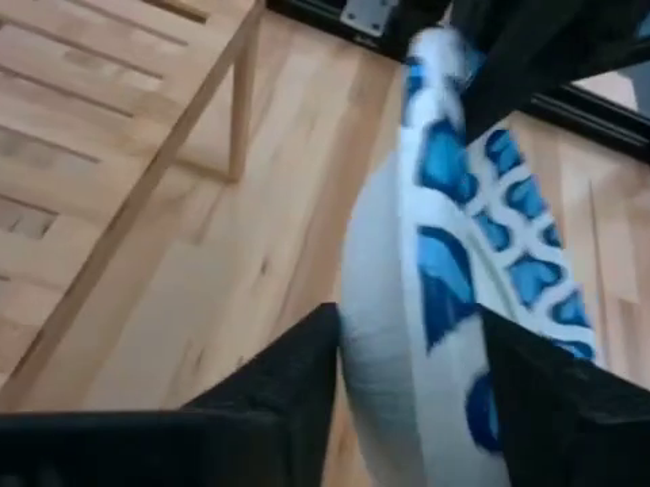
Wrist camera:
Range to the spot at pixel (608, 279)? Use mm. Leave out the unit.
440
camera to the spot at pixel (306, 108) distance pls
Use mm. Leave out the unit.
456
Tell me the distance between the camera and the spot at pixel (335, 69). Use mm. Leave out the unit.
498
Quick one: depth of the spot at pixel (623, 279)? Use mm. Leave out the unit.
445
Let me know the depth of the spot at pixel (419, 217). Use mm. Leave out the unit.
84
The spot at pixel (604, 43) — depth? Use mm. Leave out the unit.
147
